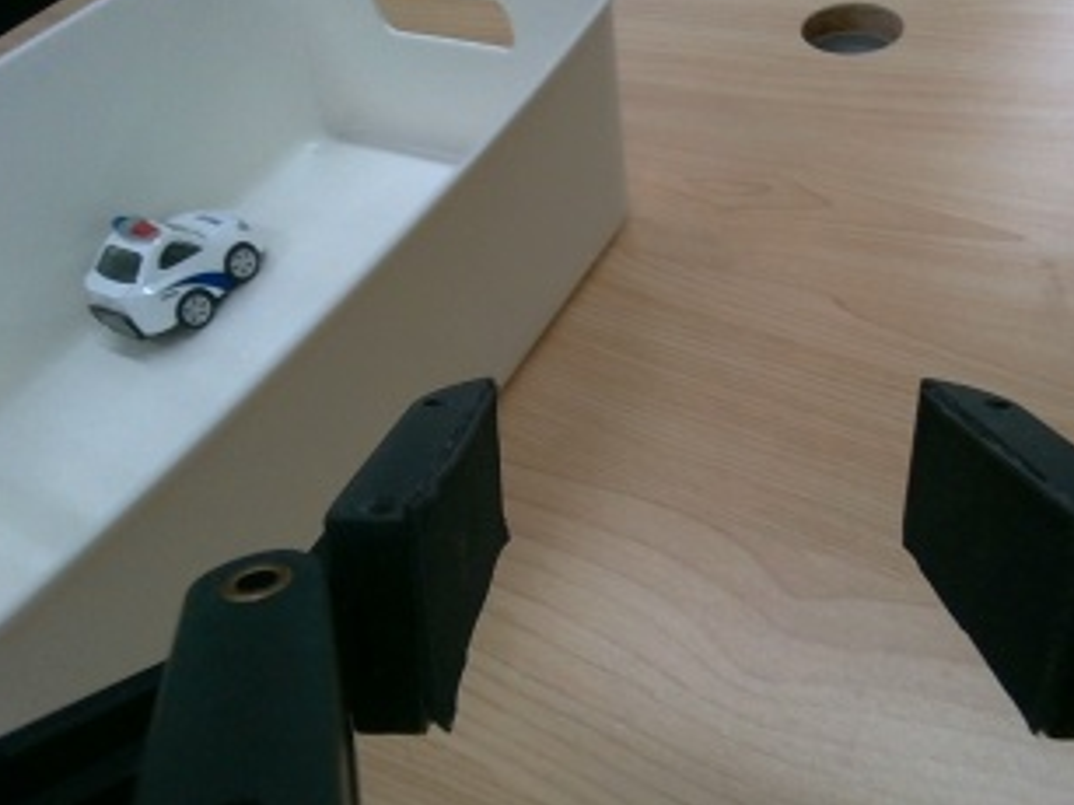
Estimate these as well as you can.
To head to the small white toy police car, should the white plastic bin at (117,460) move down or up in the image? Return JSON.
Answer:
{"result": "up"}
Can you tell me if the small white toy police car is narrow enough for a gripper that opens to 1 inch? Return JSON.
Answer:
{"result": false}
